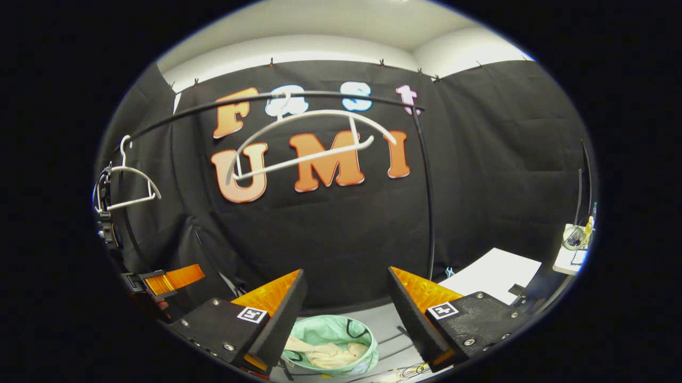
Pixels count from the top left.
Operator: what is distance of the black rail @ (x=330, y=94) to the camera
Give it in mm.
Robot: 346mm
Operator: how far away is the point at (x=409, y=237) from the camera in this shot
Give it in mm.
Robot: 1030mm
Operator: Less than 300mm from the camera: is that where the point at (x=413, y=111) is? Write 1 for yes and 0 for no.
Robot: 0
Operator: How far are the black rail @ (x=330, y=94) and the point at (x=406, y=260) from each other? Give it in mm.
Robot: 1162mm
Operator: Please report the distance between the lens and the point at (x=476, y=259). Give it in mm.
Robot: 1099mm
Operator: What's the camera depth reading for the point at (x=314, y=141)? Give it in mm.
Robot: 868mm
